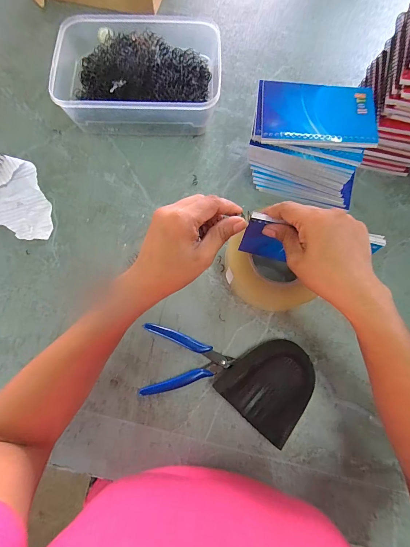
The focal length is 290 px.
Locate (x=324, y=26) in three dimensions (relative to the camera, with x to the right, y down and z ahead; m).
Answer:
(0.221, -0.458, 0.539)

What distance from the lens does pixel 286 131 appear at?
13.32 inches

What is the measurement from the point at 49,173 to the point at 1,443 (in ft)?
1.174

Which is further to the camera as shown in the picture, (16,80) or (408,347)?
(16,80)

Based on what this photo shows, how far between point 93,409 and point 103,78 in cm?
46.1

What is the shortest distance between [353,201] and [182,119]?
0.916ft

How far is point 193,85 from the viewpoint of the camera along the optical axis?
45.1cm

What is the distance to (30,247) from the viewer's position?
0.410 meters

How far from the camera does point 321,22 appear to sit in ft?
1.783

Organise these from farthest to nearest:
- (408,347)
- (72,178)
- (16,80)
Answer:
(16,80) > (72,178) > (408,347)

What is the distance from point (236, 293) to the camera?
392 mm

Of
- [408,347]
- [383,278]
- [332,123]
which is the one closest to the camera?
[408,347]

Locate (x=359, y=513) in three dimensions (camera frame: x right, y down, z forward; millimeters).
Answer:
(177, 275, 334)

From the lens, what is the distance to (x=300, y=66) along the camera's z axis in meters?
0.504

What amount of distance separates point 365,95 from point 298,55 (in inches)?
9.37

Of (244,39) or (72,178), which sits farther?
(244,39)

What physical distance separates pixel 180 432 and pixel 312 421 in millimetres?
162

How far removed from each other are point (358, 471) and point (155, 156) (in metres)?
0.502

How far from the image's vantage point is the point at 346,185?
1.438 ft

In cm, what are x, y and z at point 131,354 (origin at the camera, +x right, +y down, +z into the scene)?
(-9.4, 10.5, 37.6)

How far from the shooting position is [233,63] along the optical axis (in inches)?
19.76

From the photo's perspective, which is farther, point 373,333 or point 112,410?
point 112,410

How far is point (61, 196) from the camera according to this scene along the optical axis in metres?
0.430
